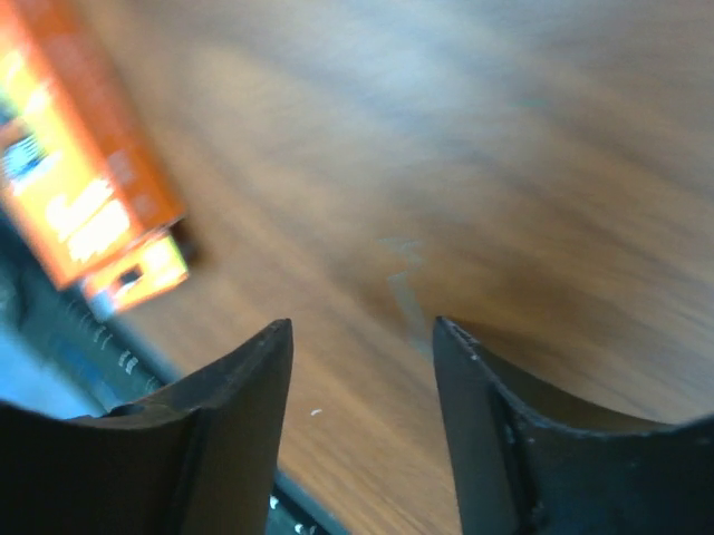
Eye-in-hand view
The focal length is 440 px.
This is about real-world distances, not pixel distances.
Operator: What is the Euclidean distance between the spot at (47, 119) and the spot at (426, 143)?
Robot: About 16.6 centimetres.
Operator: Estimate depth: the spot at (454, 444).
Robot: 11.7 centimetres.
Operator: I want to know how far the spot at (47, 119) is from the camera.
Robot: Its depth is about 18.4 centimetres.
Operator: Is the spot at (644, 106) less than 20 centimetres out from the lens? True or false?
Robot: true
